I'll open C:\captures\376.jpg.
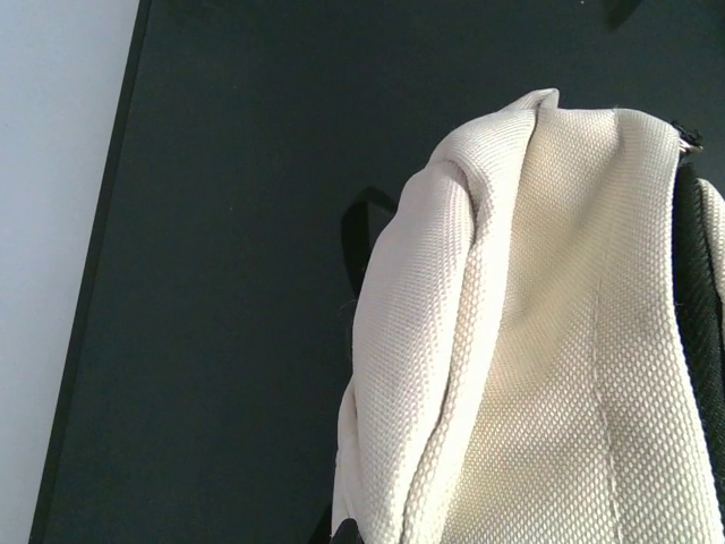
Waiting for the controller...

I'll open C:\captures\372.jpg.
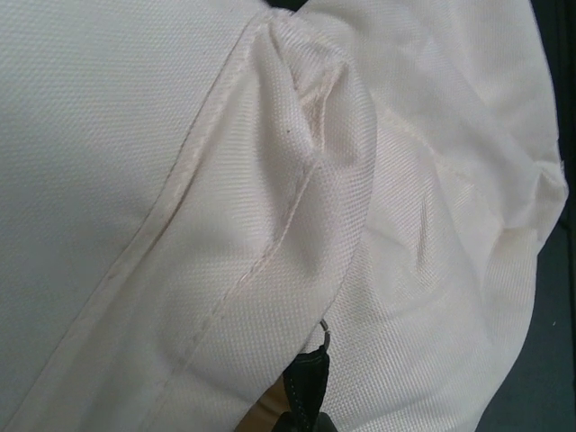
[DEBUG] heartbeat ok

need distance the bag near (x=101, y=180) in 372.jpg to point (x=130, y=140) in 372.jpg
1.1 centimetres

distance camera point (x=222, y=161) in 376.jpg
57.1 centimetres

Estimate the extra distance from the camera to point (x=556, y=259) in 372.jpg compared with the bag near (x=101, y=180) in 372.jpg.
22.1 centimetres

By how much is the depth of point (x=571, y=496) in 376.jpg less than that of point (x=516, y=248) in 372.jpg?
9.6 centimetres

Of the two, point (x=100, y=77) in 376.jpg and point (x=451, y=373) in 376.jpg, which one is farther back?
point (x=100, y=77) in 376.jpg

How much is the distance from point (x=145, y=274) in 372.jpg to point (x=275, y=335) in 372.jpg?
3.6 centimetres

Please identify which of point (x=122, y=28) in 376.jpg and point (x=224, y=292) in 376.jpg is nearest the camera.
point (x=224, y=292) in 376.jpg

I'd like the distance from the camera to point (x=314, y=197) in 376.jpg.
51.8 centimetres

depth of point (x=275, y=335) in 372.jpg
9.5 centimetres

